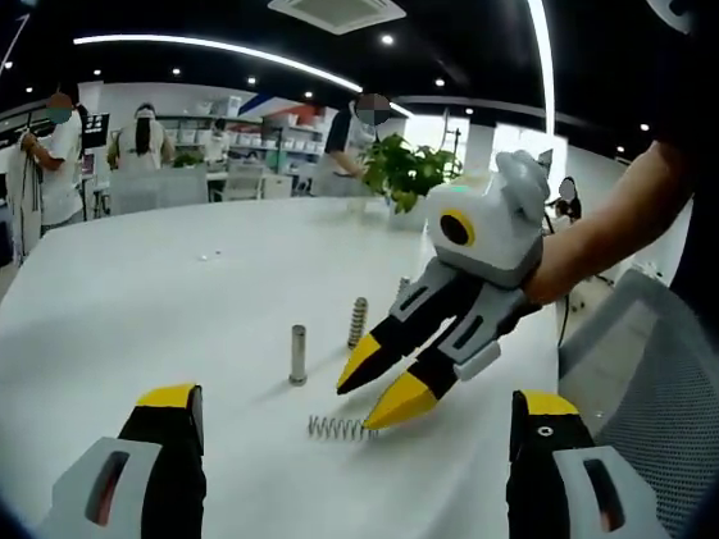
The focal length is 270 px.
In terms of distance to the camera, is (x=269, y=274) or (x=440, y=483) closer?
(x=440, y=483)

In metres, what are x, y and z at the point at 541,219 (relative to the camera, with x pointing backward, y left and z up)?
(-0.134, -0.109, 0.030)

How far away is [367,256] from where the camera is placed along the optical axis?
1.893 ft

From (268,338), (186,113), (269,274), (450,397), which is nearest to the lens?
(450,397)

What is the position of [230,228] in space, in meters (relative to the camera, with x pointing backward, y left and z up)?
(-0.663, 0.348, 0.109)

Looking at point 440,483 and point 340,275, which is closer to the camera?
point 440,483

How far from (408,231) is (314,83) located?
5349mm

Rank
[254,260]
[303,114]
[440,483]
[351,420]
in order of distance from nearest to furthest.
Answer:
[440,483] < [351,420] < [254,260] < [303,114]

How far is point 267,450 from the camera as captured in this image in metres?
0.150

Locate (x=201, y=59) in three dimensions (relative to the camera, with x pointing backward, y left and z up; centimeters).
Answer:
(-307.6, 282.3, 371.3)

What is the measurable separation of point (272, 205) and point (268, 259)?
0.652 meters

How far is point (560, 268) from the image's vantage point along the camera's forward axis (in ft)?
0.524

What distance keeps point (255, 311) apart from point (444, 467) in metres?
0.270

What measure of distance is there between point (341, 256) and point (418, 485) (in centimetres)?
46.0

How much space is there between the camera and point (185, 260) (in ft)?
1.404

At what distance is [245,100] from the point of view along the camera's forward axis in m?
4.097

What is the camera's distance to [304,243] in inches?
24.08

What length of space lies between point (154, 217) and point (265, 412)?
856mm

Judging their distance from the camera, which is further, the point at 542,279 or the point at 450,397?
the point at 450,397

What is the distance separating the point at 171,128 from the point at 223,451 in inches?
208.63

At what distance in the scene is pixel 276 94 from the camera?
14.246 ft

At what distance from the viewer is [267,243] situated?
575 mm

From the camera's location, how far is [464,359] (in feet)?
0.484
